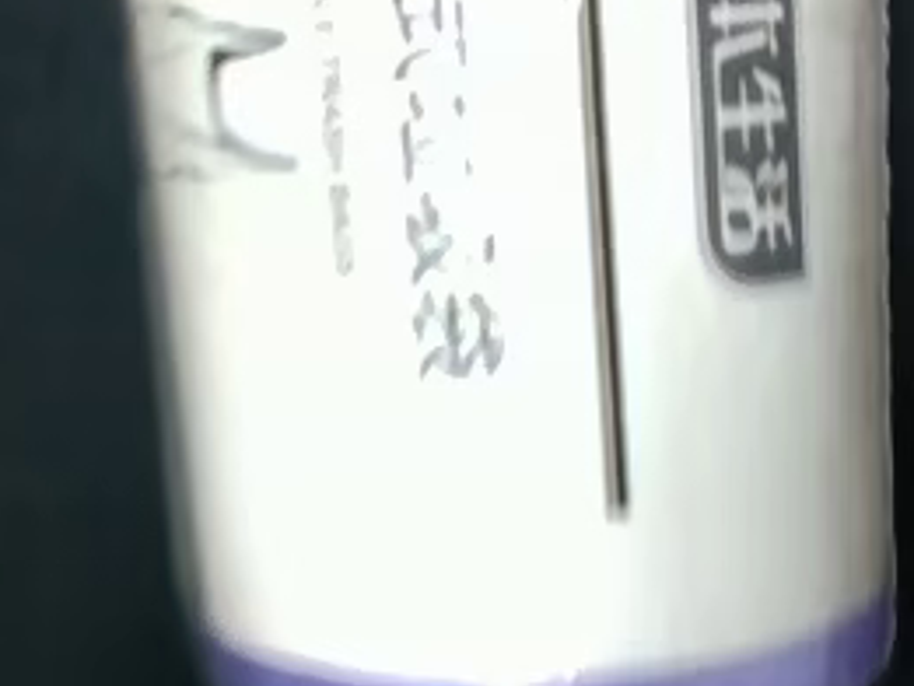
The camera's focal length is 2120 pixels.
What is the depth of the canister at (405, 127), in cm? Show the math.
True span ~ 6.0 cm
Endpoints: (141, 132), (883, 118)
Span in the image = sqrt((883 - 141)**2 + (132 - 118)**2) = 742 px
Distance = focal length * true span / span in the image = 2120 * 6.0 / 742 = 17.1 cm
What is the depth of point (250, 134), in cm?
16.3
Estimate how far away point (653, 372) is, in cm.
16.2
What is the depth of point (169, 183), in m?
0.172
